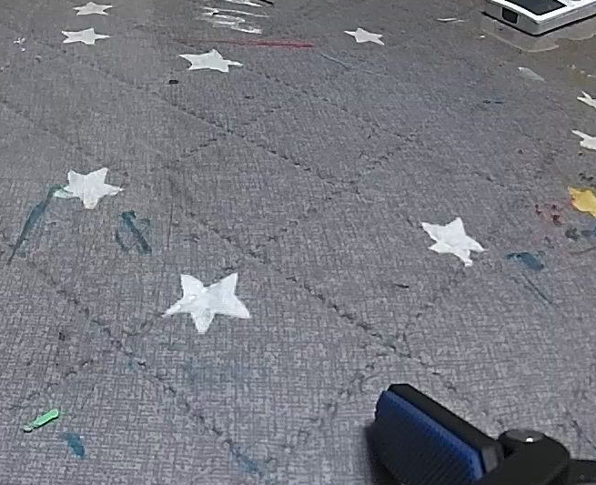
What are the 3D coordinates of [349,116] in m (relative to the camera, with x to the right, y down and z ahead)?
(0.024, -0.056, 0.300)

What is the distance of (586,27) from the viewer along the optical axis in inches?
18.21

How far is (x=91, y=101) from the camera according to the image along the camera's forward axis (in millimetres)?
289

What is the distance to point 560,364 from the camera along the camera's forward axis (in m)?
0.194

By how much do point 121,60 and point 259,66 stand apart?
7.0 cm

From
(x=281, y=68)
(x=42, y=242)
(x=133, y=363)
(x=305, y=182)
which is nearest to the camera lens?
(x=133, y=363)

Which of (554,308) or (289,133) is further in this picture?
(289,133)

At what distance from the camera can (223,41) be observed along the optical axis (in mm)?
358

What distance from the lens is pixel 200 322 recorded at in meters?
0.190

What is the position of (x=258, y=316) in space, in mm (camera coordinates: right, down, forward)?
(-11, 21, 195)

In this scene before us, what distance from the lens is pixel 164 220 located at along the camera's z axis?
0.736 ft

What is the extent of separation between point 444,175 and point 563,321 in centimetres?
8.5

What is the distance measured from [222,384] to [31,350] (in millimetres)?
53

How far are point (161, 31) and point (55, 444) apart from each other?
0.887 feet

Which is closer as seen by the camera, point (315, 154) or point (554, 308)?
point (554, 308)

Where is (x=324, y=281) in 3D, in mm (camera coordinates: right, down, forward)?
(8, 12, 211)

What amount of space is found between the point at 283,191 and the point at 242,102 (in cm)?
7.1

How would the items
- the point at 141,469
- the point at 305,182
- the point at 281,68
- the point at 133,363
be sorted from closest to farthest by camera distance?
the point at 141,469
the point at 133,363
the point at 305,182
the point at 281,68

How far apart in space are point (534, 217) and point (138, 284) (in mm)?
153

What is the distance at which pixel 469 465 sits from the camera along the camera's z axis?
10.3cm

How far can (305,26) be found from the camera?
387 mm

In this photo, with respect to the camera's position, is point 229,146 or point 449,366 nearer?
point 449,366

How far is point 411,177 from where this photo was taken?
26.5 centimetres
